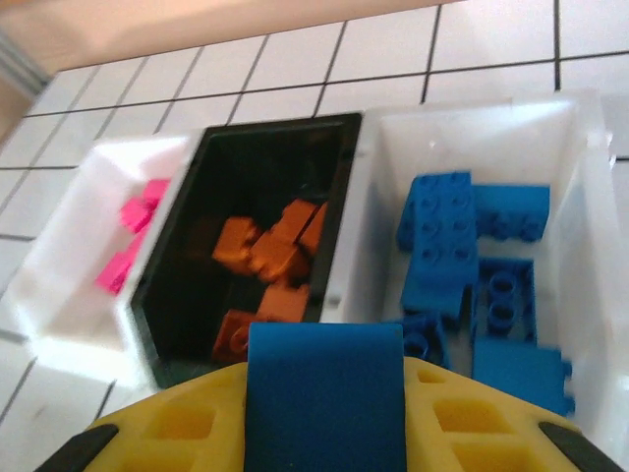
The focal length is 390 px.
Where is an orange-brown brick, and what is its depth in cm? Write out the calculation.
Pixel: (278, 261)
Opposite edges: (251, 248), (304, 275)
Apparent size = √((304 − 251)² + (275 − 248)²) = 59 px
Actual size ≈ 4.2 cm
Distance = focal length × actual size / apparent size = 390 × 4.2 / 59 = 27.8 cm
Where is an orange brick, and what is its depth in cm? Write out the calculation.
Pixel: (296, 215)
Opposite edges: (281, 238), (304, 202)
Apparent size = √((304 − 281)² + (238 − 202)²) = 43 px
Actual size ≈ 3.1 cm
Distance = focal length × actual size / apparent size = 390 × 3.1 / 43 = 28.1 cm
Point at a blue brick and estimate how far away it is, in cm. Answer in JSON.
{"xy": [529, 373], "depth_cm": 18.1}
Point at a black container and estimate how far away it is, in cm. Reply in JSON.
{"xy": [250, 169], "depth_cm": 30.2}
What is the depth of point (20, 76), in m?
0.635
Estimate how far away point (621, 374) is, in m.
0.136
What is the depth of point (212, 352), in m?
0.252
